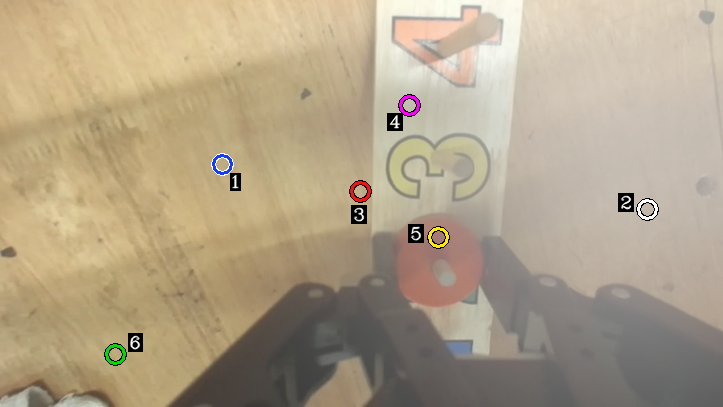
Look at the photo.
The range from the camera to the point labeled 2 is 0.184 metres.
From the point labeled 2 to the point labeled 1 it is 0.185 metres.
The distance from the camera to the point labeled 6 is 0.189 metres.
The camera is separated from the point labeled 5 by 0.162 metres.
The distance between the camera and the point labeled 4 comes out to 0.165 metres.
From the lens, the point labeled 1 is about 0.171 metres away.
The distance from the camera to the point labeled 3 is 0.176 metres.
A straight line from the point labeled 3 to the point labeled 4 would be 0.041 metres long.
